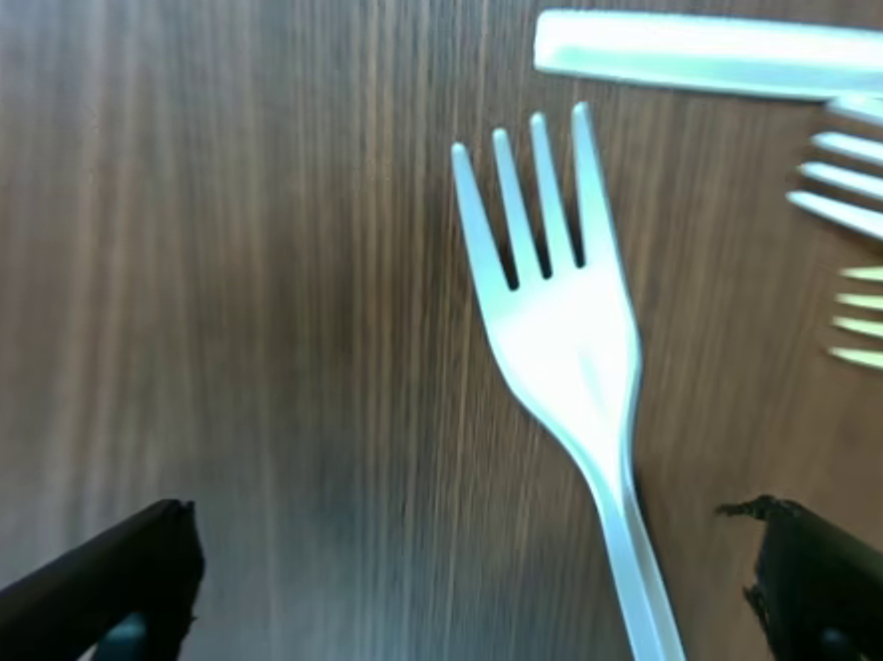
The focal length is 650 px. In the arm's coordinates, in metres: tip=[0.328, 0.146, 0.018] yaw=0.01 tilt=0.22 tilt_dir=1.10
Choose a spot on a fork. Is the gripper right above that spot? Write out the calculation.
Fork: pixel (558, 320)
Where the gripper would land: (459, 428)
Offset right in the image ≈ 0.018 m
Offset up in the image ≈ 0.023 m
Image right, in the arm's axes = (cos(yaw), sin(yaw)) = (cos(0.01), sin(0.01)) = (1.000, 0.010)
Image up, in the arm's axes = (-sin(yaw), cos(yaw)) = (-0.010, 1.000)
Move = offset right * image right + offset up * image up = 0.018 * (1.000, 0.010) + 0.023 * (-0.010, 1.000) = (0.018, 0.023) m
Goal = tip + move = (0.328, 0.146) + (0.018, 0.023) = (0.346, 0.169) m
Distance to move = sqrt(0.018^2 + 0.023^2) = 0.029 m
Lined up (within 0.02 m)? 0.029 >= 0.02, so no
